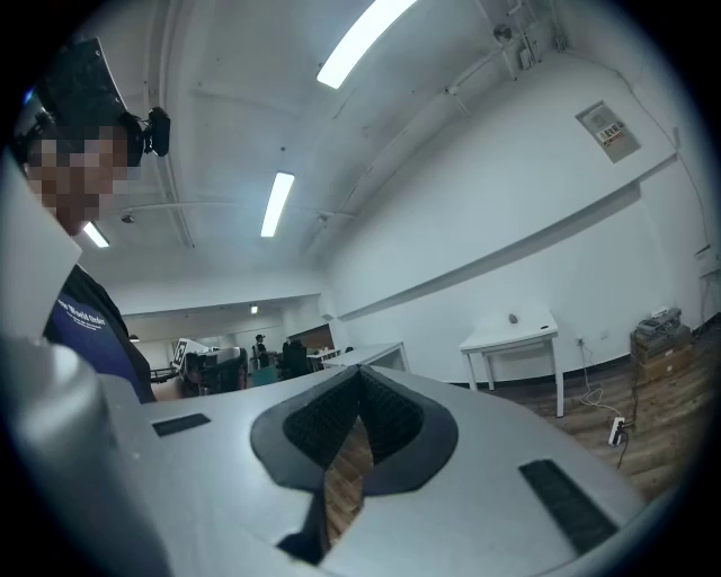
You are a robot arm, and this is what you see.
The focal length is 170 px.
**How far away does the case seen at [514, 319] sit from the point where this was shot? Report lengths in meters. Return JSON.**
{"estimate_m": 1.42}

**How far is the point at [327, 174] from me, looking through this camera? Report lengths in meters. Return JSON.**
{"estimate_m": 2.41}

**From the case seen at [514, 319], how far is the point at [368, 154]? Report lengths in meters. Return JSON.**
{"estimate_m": 2.91}

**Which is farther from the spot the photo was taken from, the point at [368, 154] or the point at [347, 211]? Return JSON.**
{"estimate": "point at [347, 211]"}

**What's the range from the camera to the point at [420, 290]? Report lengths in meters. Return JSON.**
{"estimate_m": 2.52}

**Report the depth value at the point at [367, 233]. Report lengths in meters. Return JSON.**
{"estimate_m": 3.06}

